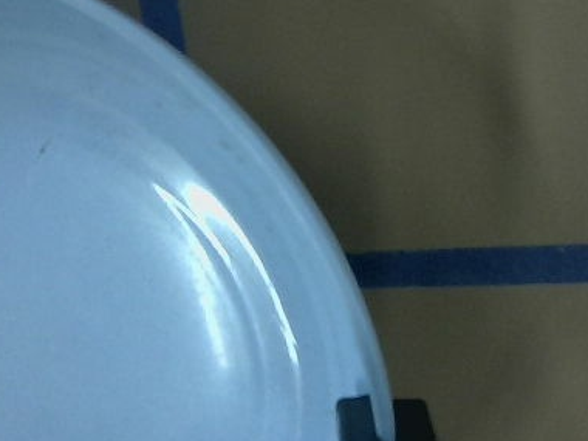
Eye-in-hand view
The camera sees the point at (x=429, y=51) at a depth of seventeen centimetres.
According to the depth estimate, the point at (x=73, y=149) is eighteen centimetres from the camera.
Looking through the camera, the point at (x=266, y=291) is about eighteen centimetres away.
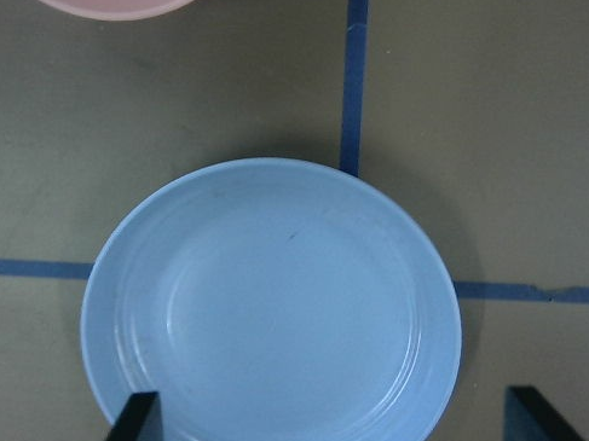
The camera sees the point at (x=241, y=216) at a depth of twenty-nine centimetres.
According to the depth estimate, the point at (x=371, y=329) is thirty centimetres from the camera.
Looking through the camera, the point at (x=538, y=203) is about twenty-eight centimetres away.
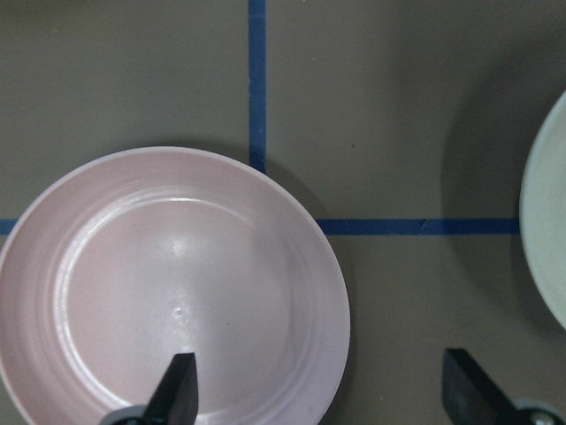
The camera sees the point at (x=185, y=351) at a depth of twenty-five centimetres.
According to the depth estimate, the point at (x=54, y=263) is twenty-four centimetres from the camera.
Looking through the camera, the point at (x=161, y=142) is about twenty-four centimetres away.
